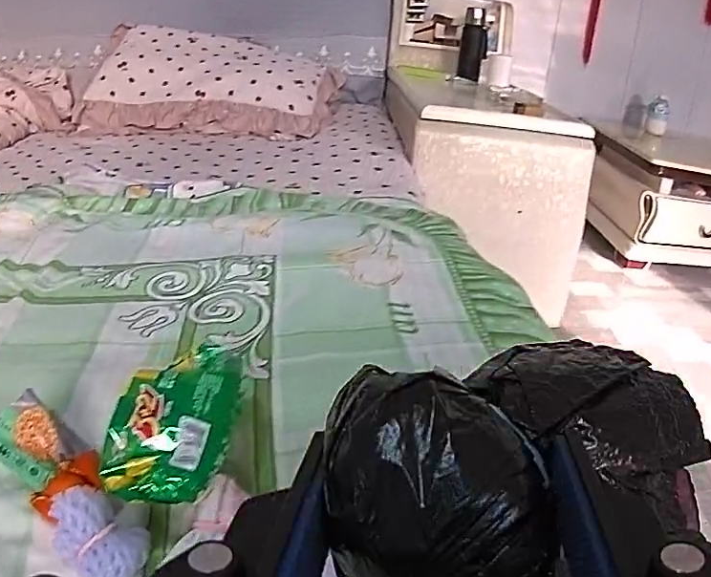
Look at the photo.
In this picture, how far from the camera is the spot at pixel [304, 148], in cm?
146.8 centimeters
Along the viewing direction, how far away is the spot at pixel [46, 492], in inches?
14.4 inches
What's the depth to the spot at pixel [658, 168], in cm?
186.6 centimeters
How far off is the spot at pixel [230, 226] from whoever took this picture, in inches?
33.1 inches
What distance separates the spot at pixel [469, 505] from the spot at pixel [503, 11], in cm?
226.8 centimeters
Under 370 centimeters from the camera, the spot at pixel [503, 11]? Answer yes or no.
yes
